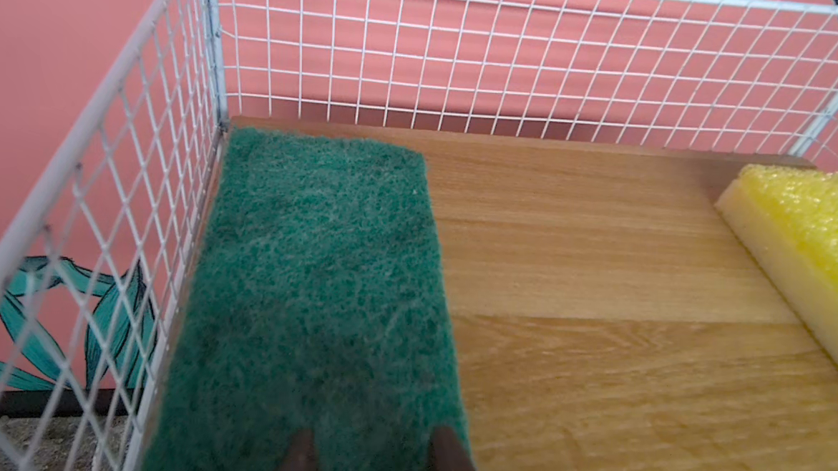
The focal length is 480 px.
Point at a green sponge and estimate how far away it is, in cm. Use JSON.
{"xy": [314, 312], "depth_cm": 12.2}
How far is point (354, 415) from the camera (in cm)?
10.6
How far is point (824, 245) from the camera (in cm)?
16.4
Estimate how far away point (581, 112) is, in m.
0.384
